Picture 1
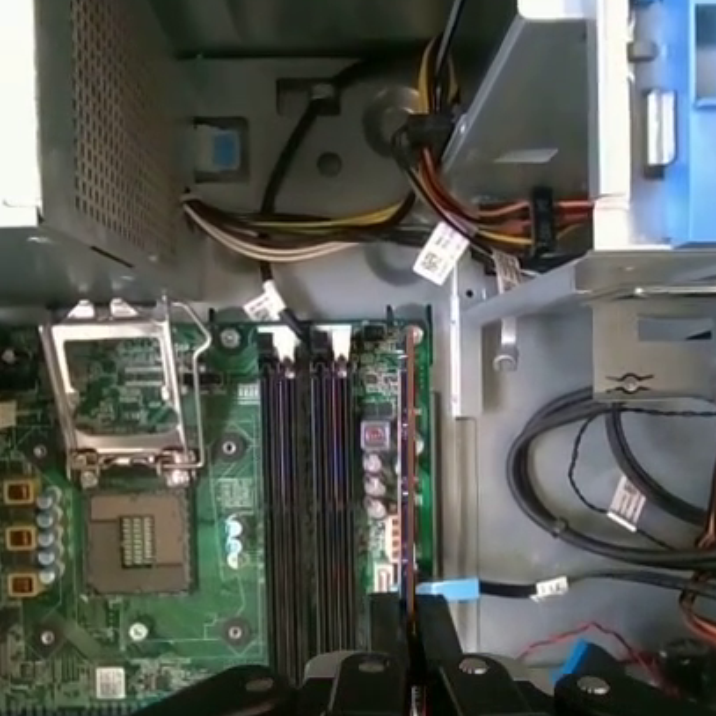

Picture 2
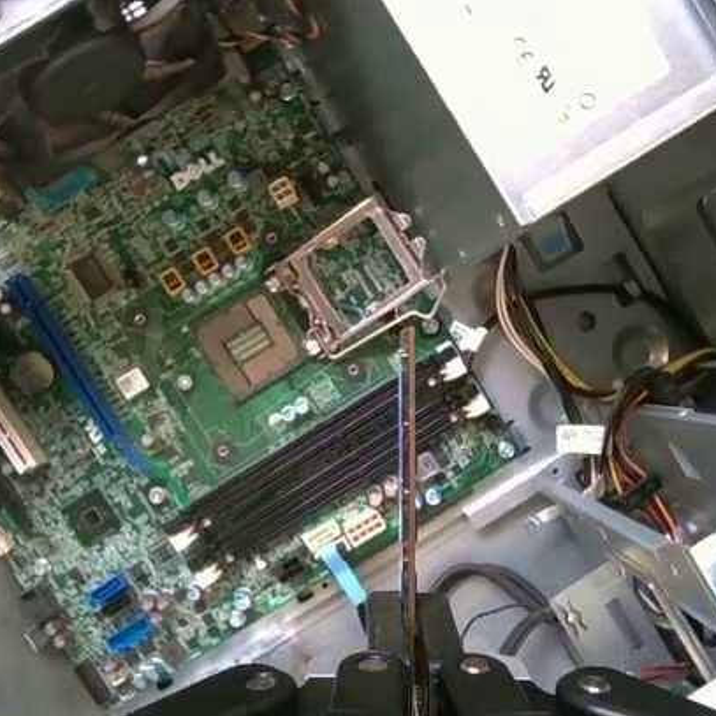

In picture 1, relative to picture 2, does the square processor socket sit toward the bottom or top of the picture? bottom
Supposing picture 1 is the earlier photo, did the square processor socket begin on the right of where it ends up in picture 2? no
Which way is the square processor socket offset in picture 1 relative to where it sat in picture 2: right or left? left
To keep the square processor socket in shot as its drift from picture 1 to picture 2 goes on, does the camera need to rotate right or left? right
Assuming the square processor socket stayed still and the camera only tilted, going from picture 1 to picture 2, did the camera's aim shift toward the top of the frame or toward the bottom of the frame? toward the bottom of the frame
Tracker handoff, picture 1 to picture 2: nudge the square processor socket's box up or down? up
